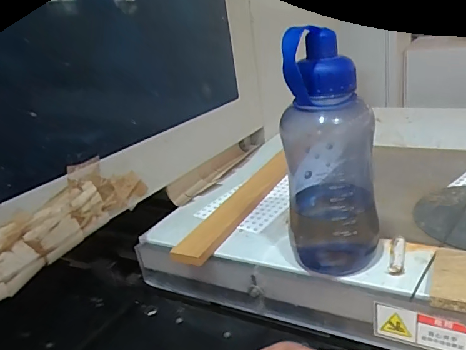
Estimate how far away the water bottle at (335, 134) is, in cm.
46.8
